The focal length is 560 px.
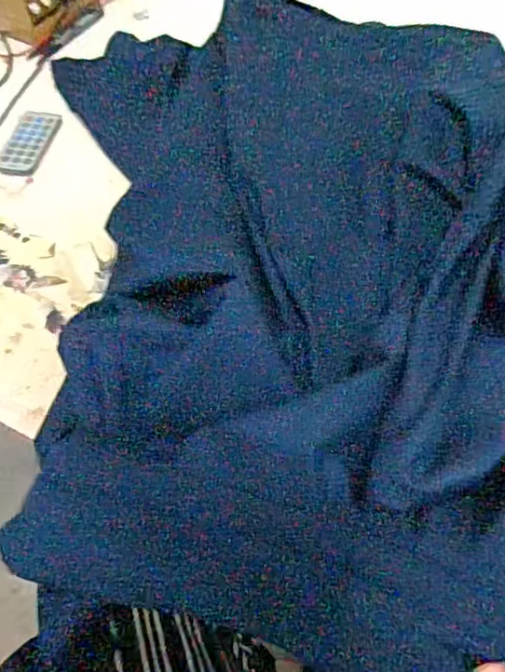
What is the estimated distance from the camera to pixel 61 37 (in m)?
0.659

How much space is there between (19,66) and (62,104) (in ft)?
0.285

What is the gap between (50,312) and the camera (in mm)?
469

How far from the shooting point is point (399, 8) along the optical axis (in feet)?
2.504

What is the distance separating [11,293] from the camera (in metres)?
0.481

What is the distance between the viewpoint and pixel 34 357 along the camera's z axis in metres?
0.446

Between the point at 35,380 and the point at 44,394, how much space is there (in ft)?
0.041

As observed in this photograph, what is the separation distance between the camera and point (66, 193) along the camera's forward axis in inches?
21.40

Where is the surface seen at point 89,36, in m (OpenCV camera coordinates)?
(-0.182, -0.331, 0.663)

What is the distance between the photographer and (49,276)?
48.9cm

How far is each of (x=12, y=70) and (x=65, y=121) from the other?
10.7 cm

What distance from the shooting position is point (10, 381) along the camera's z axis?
0.432 meters

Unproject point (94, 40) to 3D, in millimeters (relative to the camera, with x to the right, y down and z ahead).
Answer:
(-175, -324, 657)

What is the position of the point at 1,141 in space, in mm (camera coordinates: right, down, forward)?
(-246, -188, 574)

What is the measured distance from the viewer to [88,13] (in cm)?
68.9

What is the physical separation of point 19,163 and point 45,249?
0.110 metres

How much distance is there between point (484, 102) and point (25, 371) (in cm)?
44.5
